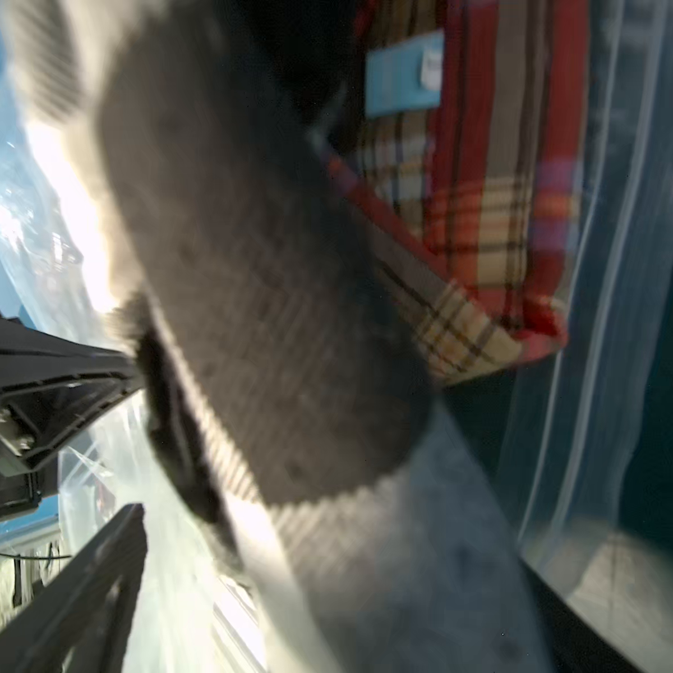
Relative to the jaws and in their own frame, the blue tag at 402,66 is 4 cm right, 10 cm up and 8 cm forward.
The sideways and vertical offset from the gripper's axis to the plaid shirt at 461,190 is 5 cm right and 7 cm up.
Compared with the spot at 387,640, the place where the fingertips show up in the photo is higher.
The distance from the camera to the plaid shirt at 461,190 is 11 cm.
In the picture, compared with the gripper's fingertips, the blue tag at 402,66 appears higher.
